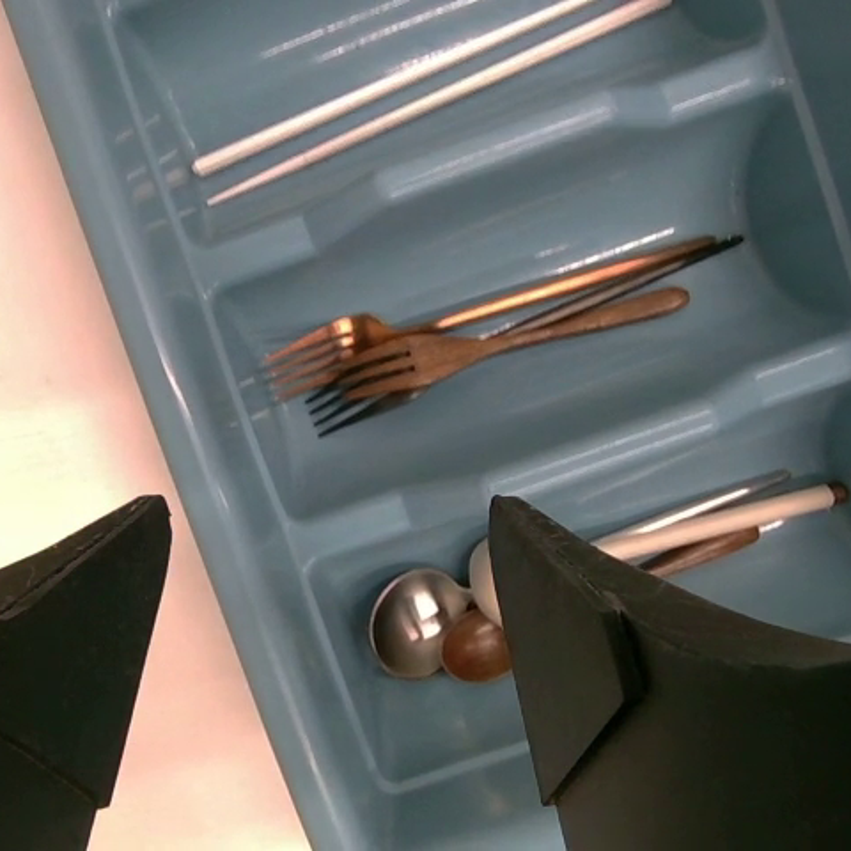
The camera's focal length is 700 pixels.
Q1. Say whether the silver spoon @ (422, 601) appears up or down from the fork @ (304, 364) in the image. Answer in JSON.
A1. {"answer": "down"}

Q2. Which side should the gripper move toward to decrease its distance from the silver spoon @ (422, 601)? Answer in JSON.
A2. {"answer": "right"}

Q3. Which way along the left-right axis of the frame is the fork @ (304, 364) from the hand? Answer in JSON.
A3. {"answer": "left"}

